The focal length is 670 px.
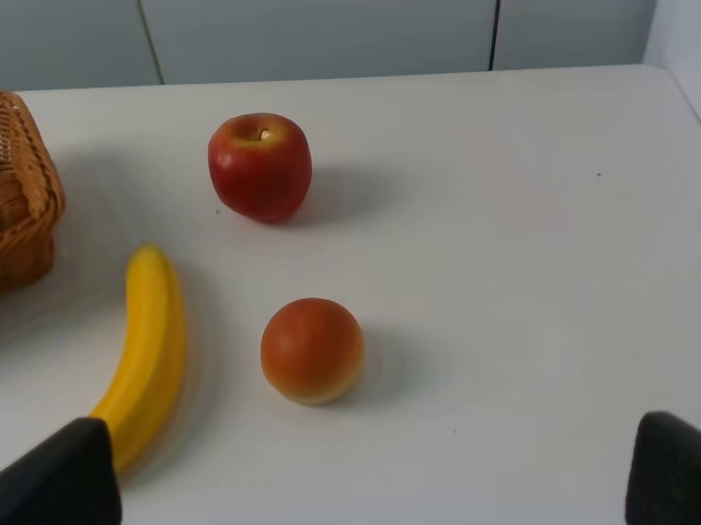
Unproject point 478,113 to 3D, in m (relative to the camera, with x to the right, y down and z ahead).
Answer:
(0.115, -0.139, 0.617)

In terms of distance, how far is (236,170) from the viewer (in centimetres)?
49.4

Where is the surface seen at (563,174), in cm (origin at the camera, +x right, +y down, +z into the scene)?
(17.6, -7.5, 56.1)

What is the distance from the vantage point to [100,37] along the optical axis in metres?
0.774

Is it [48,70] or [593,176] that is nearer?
[593,176]

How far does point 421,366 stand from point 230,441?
0.132m

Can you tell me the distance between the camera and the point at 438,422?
0.420m

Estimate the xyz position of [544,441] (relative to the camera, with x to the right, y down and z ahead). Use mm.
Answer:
(117, 109, 410)

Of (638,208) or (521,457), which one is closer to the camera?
(521,457)

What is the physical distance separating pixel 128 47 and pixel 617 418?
0.659 m

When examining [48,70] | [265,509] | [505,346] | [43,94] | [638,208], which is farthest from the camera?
[48,70]

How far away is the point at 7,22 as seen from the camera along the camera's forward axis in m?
0.765

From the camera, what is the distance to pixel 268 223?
0.536 m

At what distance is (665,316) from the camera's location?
466mm

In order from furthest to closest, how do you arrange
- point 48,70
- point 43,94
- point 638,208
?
point 48,70 → point 43,94 → point 638,208

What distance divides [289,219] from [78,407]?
0.682 feet

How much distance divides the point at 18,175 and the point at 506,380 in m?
0.418

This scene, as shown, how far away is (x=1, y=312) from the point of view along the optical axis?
0.488 meters

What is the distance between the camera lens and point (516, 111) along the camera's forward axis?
2.025 ft

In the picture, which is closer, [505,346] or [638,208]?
[505,346]

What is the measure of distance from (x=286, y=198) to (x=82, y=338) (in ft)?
0.579

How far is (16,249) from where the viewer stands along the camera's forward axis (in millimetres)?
458

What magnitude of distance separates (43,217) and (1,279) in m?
0.062
